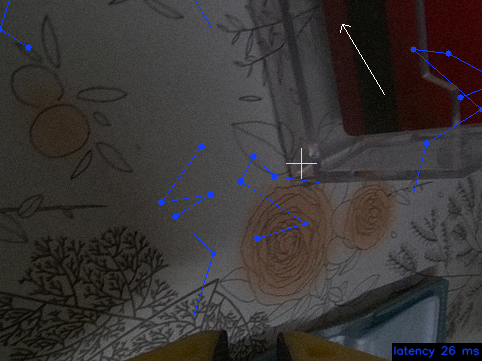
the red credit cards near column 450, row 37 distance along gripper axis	4.4 centimeters
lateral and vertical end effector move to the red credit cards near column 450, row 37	right: 5.2 centimeters, up: 6.5 centimeters
